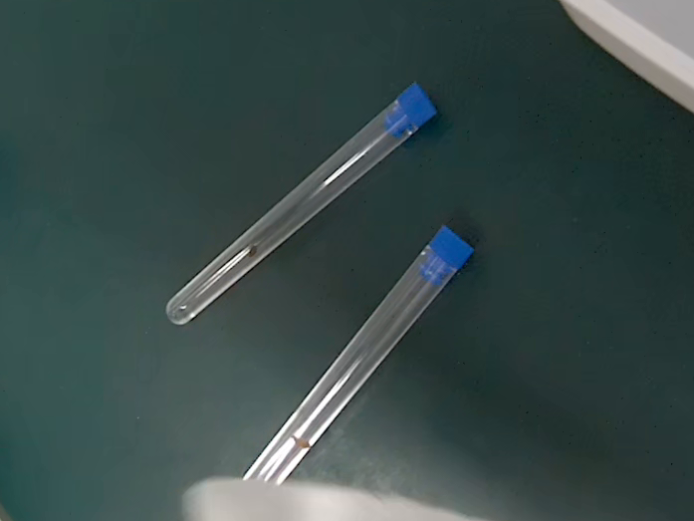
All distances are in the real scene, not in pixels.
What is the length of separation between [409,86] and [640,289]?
12.6 cm

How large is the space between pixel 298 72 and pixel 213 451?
179 mm

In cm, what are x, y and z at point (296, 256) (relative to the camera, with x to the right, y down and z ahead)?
(-2.5, -0.1, 31.8)

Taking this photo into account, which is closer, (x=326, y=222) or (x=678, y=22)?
(x=678, y=22)

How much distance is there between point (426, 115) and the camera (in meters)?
0.29

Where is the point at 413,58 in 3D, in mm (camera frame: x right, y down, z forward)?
(28, -84, 310)

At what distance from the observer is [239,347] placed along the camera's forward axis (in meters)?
0.32

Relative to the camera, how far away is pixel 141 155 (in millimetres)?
377

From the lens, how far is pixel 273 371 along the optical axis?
1.022ft

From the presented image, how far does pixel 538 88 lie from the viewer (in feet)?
0.93

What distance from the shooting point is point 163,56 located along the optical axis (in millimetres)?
383

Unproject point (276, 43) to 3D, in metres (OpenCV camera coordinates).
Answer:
(-0.038, -0.103, 0.348)

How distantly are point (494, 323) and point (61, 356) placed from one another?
0.25 meters

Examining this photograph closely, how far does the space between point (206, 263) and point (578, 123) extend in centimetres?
18.2

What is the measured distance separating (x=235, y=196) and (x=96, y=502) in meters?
0.17

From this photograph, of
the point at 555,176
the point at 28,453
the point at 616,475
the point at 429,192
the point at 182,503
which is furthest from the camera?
the point at 28,453

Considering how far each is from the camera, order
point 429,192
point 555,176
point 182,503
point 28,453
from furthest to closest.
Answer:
point 28,453 > point 182,503 > point 429,192 > point 555,176

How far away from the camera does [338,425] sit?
0.956ft

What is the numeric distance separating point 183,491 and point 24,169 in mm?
233

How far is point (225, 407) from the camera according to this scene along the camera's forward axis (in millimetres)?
320

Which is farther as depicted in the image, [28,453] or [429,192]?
[28,453]

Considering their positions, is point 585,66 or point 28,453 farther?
point 28,453

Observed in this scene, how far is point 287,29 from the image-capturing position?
346 mm
